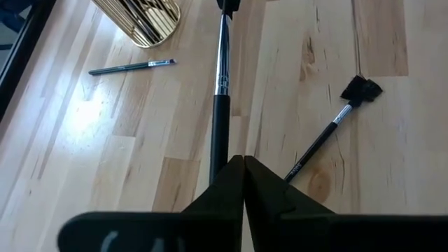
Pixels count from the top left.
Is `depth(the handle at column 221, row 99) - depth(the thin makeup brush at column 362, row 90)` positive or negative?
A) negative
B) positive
A
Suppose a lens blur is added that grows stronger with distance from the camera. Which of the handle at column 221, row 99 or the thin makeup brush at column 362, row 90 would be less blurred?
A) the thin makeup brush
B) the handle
B
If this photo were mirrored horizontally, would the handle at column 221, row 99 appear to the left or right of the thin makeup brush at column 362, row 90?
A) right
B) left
A
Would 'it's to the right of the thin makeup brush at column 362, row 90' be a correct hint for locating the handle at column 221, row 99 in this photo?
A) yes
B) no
B
